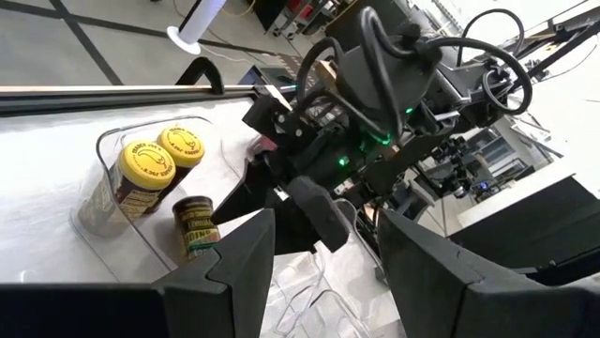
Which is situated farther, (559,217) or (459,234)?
(459,234)

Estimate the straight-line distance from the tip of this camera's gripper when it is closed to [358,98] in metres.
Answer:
0.142

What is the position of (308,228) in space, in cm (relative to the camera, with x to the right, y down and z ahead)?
(0.5, 4.3, 23.0)

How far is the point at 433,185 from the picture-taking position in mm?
1719

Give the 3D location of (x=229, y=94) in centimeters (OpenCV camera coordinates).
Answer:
(-16.1, -17.1, 67.4)

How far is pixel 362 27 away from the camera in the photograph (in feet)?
0.681

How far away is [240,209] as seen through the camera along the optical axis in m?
0.324

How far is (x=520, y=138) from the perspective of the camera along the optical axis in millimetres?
4014

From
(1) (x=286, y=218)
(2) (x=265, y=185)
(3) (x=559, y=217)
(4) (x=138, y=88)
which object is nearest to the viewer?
(1) (x=286, y=218)

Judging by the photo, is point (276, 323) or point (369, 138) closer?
point (369, 138)

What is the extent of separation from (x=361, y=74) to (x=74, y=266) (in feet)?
1.017

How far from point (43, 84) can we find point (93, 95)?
51.53 inches

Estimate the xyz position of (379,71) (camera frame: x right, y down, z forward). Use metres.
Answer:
(0.052, -0.067, 0.205)

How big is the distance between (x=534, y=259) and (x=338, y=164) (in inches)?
134.85

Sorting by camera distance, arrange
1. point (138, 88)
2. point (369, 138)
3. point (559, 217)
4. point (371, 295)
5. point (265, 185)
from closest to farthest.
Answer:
point (369, 138) → point (265, 185) → point (138, 88) → point (371, 295) → point (559, 217)

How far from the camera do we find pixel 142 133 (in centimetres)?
43.9

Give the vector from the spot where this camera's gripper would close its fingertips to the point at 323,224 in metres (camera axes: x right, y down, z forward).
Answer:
(0.005, 0.018, 0.103)

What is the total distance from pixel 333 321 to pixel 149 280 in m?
0.292

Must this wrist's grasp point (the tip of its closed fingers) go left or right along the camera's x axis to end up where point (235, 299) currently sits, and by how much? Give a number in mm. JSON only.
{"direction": "left", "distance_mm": 23}

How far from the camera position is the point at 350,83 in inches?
8.90

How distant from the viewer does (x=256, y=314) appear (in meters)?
0.079

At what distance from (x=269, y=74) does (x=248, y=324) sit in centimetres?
196.7

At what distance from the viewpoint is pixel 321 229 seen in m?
0.213

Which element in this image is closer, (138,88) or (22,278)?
(22,278)

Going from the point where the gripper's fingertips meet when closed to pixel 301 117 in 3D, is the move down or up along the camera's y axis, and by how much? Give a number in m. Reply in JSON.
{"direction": "up", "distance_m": 0.064}

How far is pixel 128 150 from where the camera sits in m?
0.272

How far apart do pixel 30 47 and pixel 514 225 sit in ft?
13.877
